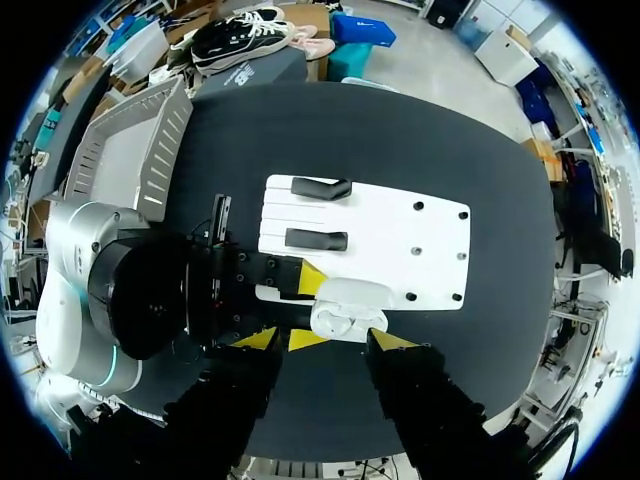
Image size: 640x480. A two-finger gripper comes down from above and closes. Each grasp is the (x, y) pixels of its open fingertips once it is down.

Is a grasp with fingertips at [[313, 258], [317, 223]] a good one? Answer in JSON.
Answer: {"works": true}

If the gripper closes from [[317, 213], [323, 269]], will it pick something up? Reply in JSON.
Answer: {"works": true}

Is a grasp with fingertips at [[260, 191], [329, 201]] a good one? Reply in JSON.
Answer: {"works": false, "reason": "finger_hits_object"}

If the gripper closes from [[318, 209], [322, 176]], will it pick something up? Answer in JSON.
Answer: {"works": true}

